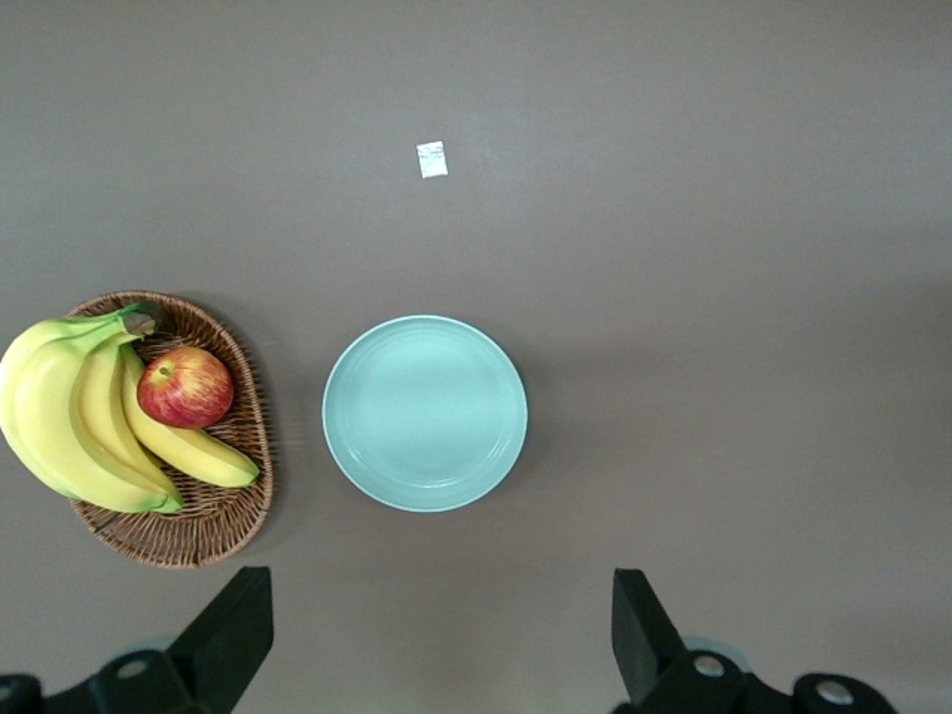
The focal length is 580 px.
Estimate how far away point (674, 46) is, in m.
0.51
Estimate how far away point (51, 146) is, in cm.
52.8
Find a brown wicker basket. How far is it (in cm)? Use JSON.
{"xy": [216, 521], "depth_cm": 59.1}
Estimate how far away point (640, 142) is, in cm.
52.9
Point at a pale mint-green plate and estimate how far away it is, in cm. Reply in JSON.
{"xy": [424, 394], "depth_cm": 57.5}
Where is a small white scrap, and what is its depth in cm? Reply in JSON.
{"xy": [432, 152], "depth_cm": 53.0}
